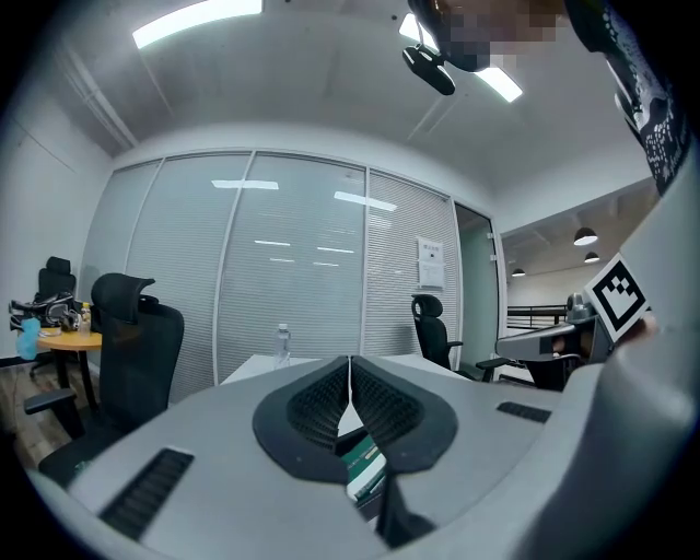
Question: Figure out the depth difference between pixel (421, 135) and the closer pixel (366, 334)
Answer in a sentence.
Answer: The additional distance from the camera to pixel (421, 135), beyond pixel (366, 334), is 0.47 m.

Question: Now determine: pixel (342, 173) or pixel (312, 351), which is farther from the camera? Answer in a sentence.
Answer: Measured from the camera, the farther of pixel (342, 173) and pixel (312, 351) is pixel (342, 173).

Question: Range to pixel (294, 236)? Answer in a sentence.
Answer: In this image, the depth of pixel (294, 236) is roughly 1.19 m.

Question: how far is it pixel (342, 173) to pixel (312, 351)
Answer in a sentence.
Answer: The distance of pixel (342, 173) from pixel (312, 351) is about 1.53 m.

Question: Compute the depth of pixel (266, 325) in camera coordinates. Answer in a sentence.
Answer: Seen from the camera, pixel (266, 325) lies at a depth of 1.06 m.

